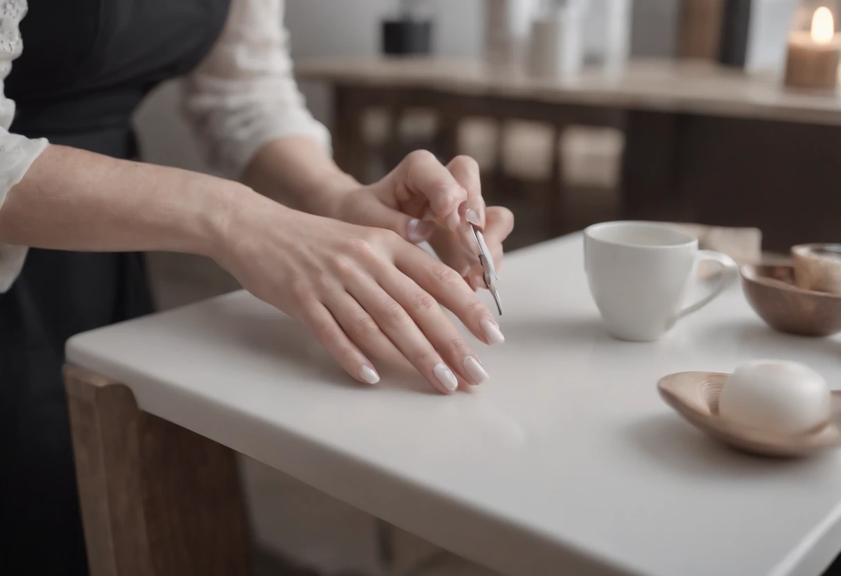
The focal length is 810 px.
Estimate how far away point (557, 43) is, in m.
1.926
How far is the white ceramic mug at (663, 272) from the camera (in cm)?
59.9
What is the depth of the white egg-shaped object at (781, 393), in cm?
44.5
